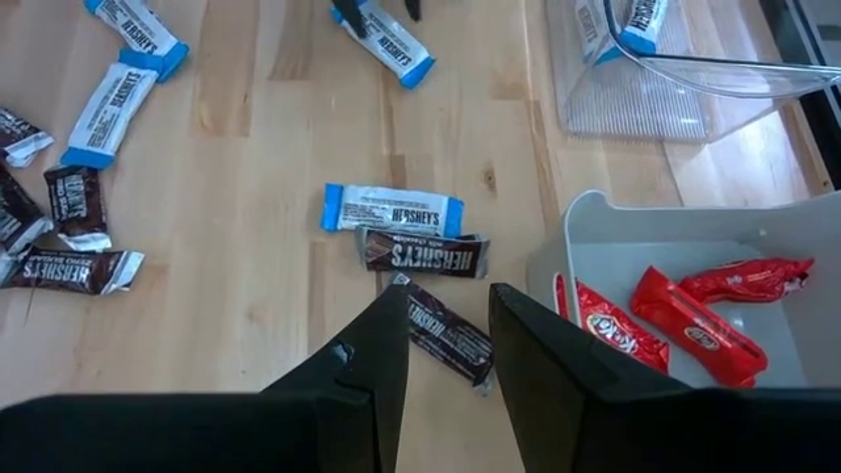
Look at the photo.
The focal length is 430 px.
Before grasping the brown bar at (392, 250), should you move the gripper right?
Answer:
No
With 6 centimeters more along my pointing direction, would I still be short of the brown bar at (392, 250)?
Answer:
Yes
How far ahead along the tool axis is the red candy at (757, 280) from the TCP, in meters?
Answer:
0.15 meters
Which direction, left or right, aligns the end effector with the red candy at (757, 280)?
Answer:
Right
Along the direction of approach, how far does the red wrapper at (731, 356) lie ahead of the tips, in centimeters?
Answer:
12 centimeters
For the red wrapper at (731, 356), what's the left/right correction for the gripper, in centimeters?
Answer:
Right 18 centimeters
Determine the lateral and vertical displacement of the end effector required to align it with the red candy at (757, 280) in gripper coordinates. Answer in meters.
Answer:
Right 0.21 meters and down 0.07 meters
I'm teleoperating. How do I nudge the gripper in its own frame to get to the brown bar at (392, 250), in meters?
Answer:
Left 0.03 meters, down 0.05 meters and forward 0.16 meters
